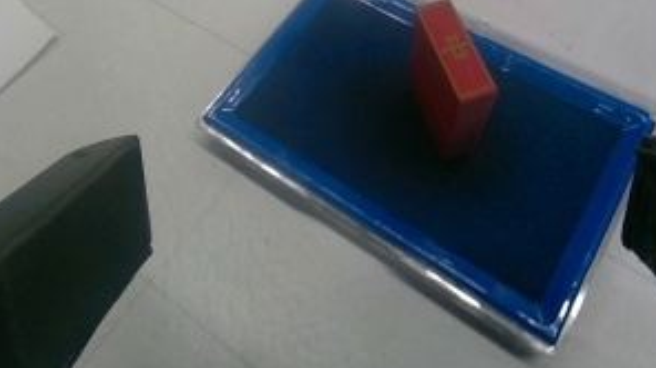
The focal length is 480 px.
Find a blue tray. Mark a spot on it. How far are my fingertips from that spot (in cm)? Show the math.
Where the fingertips would meet: at (378, 149), depth ~ 11.2 cm
Blue tray: at (249, 140), depth ~ 16.9 cm
Ahead = object depth - fingertip depth = 16.9 - 11.2 = 5.7 cm
Right of the fingertips ~ -4.1 cm
Down from the fingertips ~ 0.0 cm
Distance = sqrt(ahead**2 + right**2 + down**2) = sqrt(5.7**2 + (-4.1)**2 + 0.0**2) = 7.0 cm
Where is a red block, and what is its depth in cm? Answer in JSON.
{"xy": [451, 78], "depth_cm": 12.5}
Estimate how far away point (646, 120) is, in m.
0.157
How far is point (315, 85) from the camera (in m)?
0.177
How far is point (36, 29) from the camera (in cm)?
21.9
